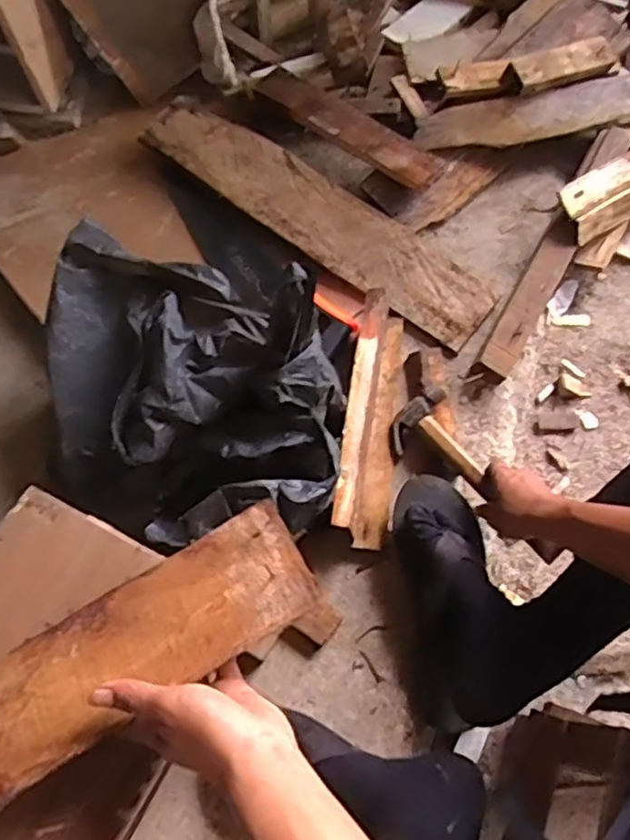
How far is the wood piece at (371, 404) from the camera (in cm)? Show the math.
Edge pixels: (387, 297), (351, 546)
True span ≈ 30.7 cm
Apparent span = sqrt((387 - 351)^2 + (546 - 297)^2) = 252 px
Focal length ≈ 650 px
Depth = focal length * true span / apparent span = 650 * 30.7 / 252 = 79.2 cm
